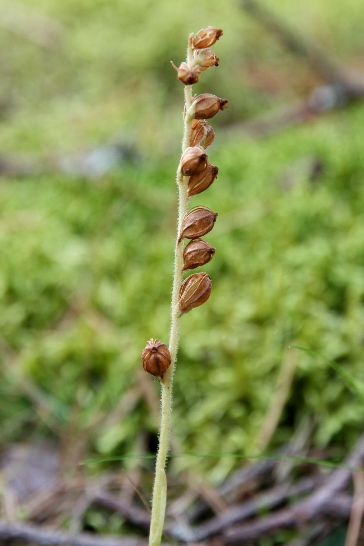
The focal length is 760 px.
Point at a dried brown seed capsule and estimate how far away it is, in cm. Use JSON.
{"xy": [194, 291], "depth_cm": 11.2}
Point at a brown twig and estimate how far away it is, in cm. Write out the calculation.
Position in the image: (254, 506)
Edges: (180, 538), (321, 476)
Apparent span = sqrt((321 - 180)^2 + (538 - 476)^2) = 154 px
Real span: about 3.2 cm
Distance from the camera = focal length * real span / apparent span = 760 * 3.2 / 154 = 15.8 cm
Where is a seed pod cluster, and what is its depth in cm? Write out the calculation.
Position in the image: (196, 185)
Edges: (160, 376), (210, 27)
Apparent span = sqrt((210 - 160)^2 + (376 - 27)^2) = 353 px
Real span: about 5.1 cm
Distance from the camera = focal length * real span / apparent span = 760 * 5.1 / 353 = 11.0 cm
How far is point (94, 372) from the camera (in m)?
0.21
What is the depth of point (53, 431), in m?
0.19
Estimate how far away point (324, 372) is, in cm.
18.2
